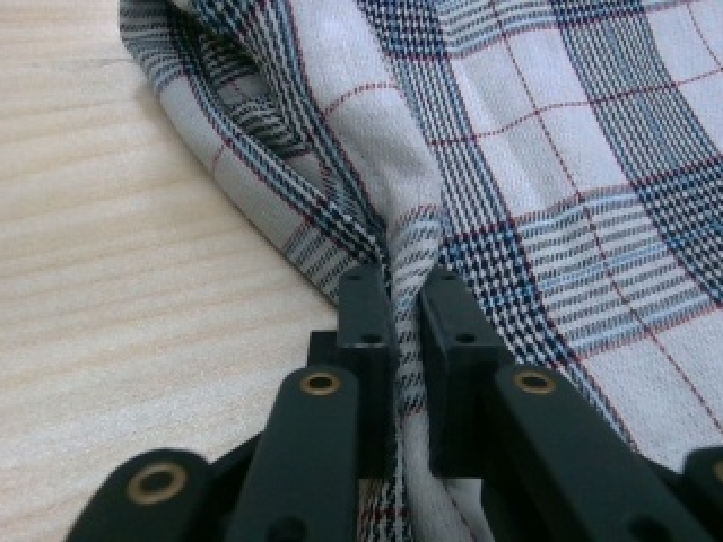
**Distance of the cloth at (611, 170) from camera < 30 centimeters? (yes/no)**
yes

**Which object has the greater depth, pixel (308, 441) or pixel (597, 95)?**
pixel (597, 95)

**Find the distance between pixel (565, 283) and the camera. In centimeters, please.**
around 11.1 centimeters

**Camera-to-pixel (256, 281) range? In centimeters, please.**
around 11.7 centimeters

